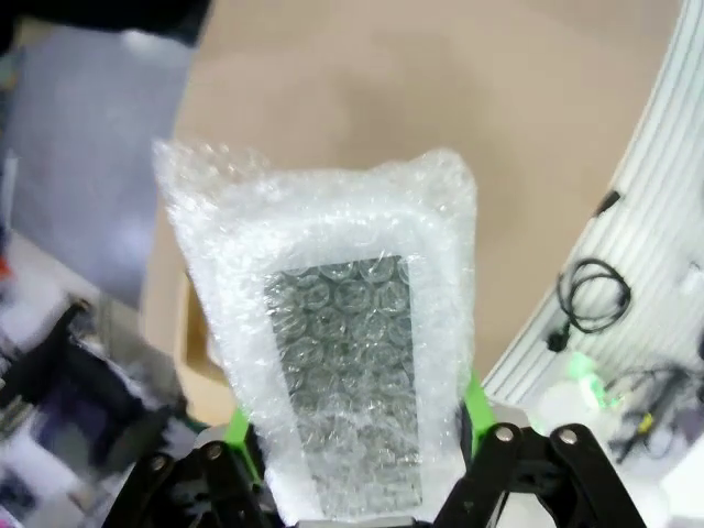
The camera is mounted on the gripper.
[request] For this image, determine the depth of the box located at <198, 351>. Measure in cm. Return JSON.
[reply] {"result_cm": 63.0}
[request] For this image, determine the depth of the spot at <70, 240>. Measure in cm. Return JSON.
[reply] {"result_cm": 185.9}
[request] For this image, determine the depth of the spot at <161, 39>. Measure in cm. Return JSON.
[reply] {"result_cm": 132.6}
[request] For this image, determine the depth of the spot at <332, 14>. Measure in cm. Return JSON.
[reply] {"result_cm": 43.5}
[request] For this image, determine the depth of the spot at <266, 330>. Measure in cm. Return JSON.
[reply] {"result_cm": 10.5}
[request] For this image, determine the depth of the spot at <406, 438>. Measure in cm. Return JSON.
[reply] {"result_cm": 11.9}
